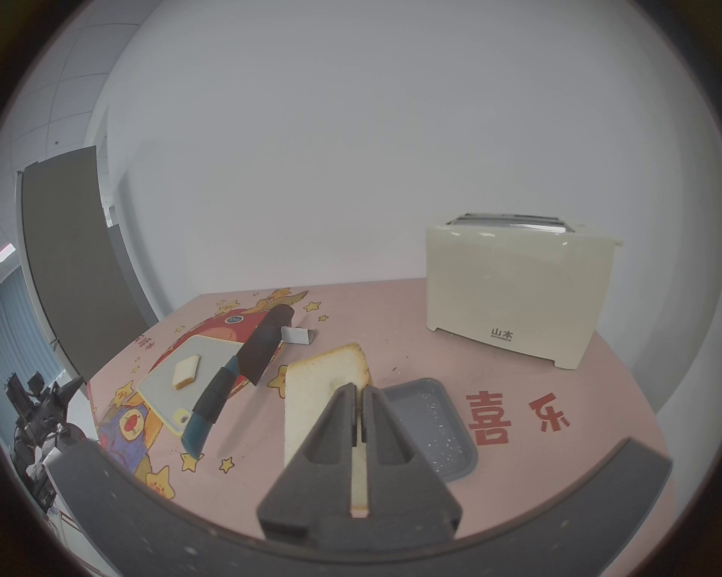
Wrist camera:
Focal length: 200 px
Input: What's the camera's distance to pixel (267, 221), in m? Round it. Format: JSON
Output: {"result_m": 0.48}
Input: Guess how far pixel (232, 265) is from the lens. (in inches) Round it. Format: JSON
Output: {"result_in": 23}
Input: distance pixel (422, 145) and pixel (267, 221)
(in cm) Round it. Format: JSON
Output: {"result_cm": 42}
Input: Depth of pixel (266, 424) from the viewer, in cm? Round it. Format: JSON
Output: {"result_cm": 15}
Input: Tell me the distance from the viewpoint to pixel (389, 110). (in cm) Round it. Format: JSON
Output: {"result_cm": 29}
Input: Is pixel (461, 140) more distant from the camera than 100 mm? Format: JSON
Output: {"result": true}
